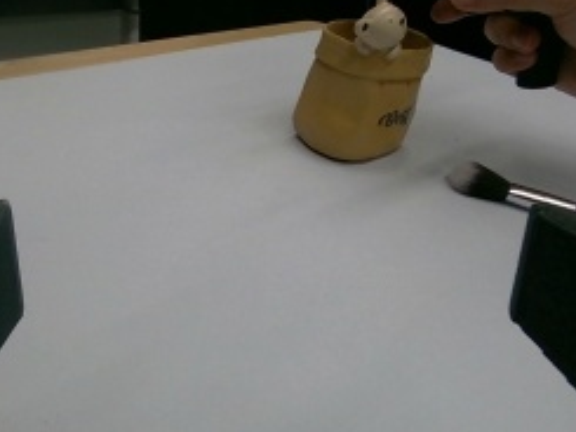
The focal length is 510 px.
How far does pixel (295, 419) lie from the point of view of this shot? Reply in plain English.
Looking through the camera, pixel (295, 419) is about 18.7 centimetres away.
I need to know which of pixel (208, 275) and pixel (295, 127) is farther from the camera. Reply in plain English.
Comparing how far pixel (208, 275) and pixel (295, 127) are from the camera, the farther is pixel (295, 127).
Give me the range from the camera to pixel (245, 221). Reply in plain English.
The distance between the camera and pixel (245, 221) comes out to 28.0 centimetres.
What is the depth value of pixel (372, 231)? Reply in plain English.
The image puts pixel (372, 231) at a depth of 29.4 centimetres.
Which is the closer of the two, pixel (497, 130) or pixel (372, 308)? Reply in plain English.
Comparing pixel (497, 130) with pixel (372, 308), the nearer to the camera is pixel (372, 308).
